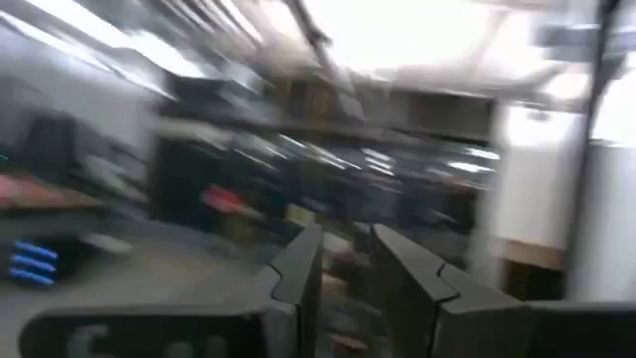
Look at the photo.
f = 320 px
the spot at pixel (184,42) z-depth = 356 cm
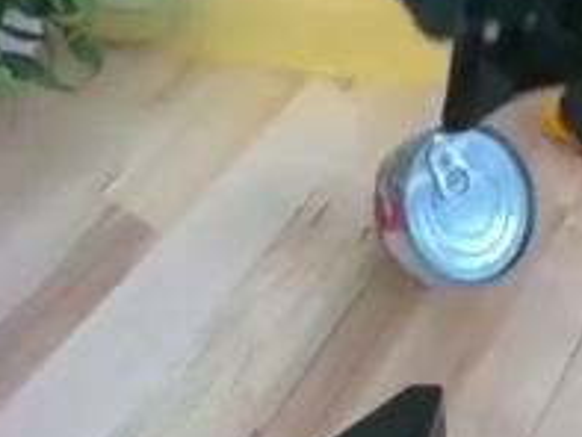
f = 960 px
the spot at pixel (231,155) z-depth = 56 cm
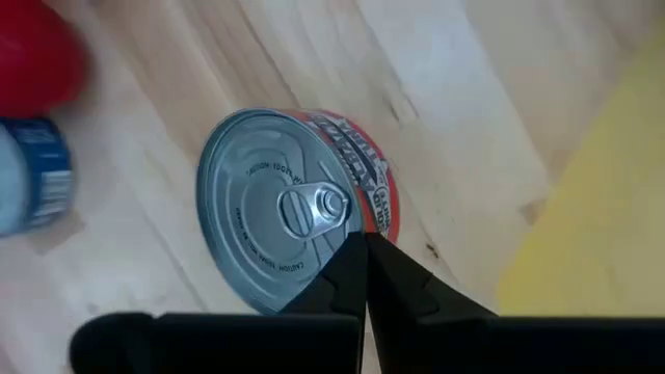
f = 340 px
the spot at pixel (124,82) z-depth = 20 cm
